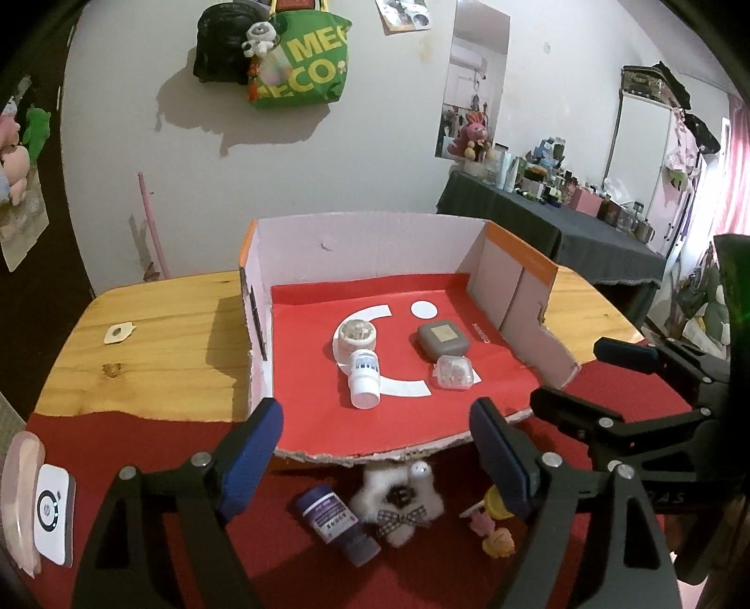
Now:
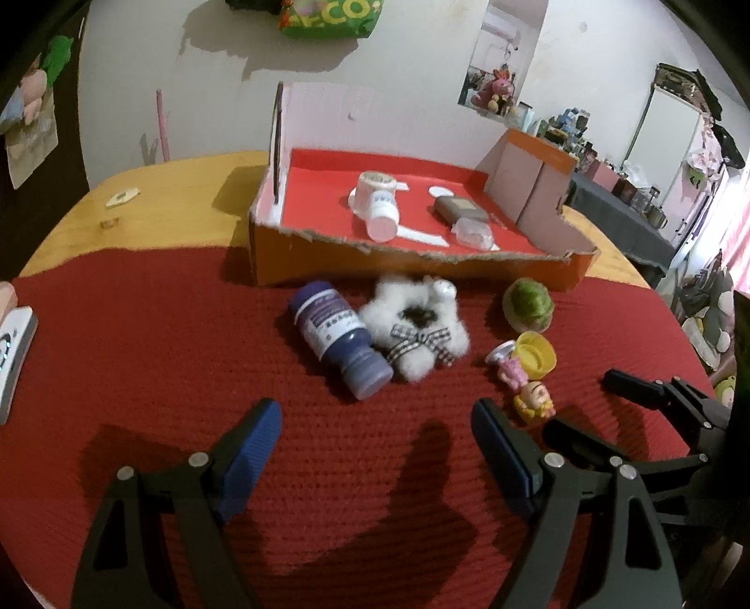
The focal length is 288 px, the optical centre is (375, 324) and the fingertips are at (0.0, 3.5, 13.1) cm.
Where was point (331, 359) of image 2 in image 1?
[334, 547]
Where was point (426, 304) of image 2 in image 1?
[406, 483]
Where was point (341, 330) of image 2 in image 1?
[339, 530]
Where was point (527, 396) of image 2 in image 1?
[491, 543]
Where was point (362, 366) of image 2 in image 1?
[357, 551]
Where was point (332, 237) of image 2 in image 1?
[320, 458]
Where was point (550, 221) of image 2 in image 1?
[532, 333]
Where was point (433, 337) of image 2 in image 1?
[411, 515]
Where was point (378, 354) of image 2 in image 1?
[369, 539]
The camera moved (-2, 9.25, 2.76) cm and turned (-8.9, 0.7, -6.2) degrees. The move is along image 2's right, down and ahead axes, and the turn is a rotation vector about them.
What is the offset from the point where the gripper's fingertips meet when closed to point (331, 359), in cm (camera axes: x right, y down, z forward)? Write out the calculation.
In image 1: (334, 547)
Lens distortion: too large to triangulate
Depth by eye ~ 12.7 cm
Right of the camera = (x - centre x) * depth / focal length = (331 - 375) * 12.7 / 288 = -1.9 cm
Down from the camera = (y - centre y) * depth / focal length = (359 - 324) * 12.7 / 288 = 1.5 cm
From the fingertips = (right, down, depth) - fingertips = (-1.9, 1.5, 12.7) - (0.0, 3.5, 13.1) = (-1.9, -2.0, -0.4) cm
If I closed now, would that point be between the fingertips? no
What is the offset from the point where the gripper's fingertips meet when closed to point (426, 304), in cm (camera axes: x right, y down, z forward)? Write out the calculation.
In image 1: (406, 483)
Lens distortion: too large to triangulate
Depth by eye ~ 15.9 cm
Right of the camera = (x - centre x) * depth / focal length = (426 - 375) * 15.9 / 288 = 2.8 cm
Down from the camera = (y - centre y) * depth / focal length = (304 - 324) * 15.9 / 288 = -1.1 cm
From the fingertips = (right, down, depth) - fingertips = (2.8, -1.1, 15.9) - (0.0, 3.5, 13.1) = (2.8, -4.6, 2.8) cm
If I closed now, would that point be between the fingertips? no
